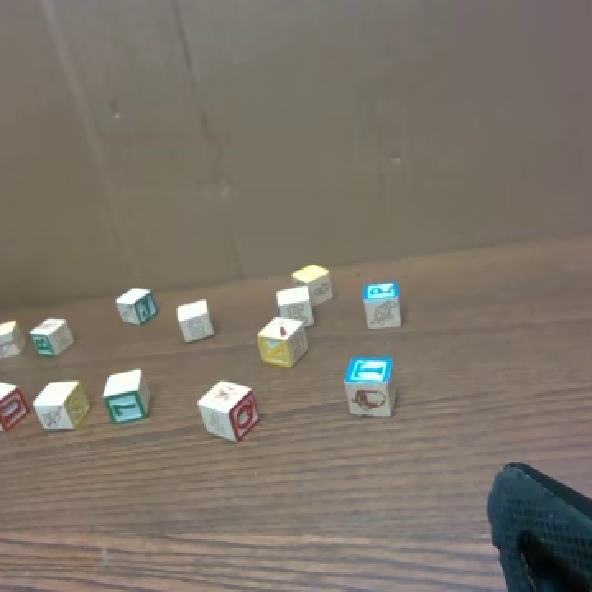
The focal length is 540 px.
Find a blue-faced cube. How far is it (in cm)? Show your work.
Position in the image: (367, 377)
Edges: (369, 357), (369, 415)
Size in the image = 415 − 357 = 58 px
Physical size ≈ 4.1 cm
Distance = focal length × physical size ÷ size in the image = 540 × 4.1 ÷ 58 = 38.2 cm
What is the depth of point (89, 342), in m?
0.603
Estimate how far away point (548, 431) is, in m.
0.332
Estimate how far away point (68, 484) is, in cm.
39.4
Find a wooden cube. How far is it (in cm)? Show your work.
Position in the image: (229, 411)
Edges: (208, 430), (250, 388)
Size in the image = √((250 − 208)² + (430 − 388)²) = 59 px
Physical size ≈ 4.5 cm
Distance = focal length × physical size ÷ size in the image = 540 × 4.5 ÷ 59 = 41.2 cm
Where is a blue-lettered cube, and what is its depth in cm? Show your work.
Position in the image: (127, 393)
Edges: (122, 374), (131, 419)
Size in the image = √((131 − 122)² + (419 − 374)²) = 46 px
Physical size ≈ 3.8 cm
Distance = focal length × physical size ÷ size in the image = 540 × 3.8 ÷ 46 = 44.6 cm
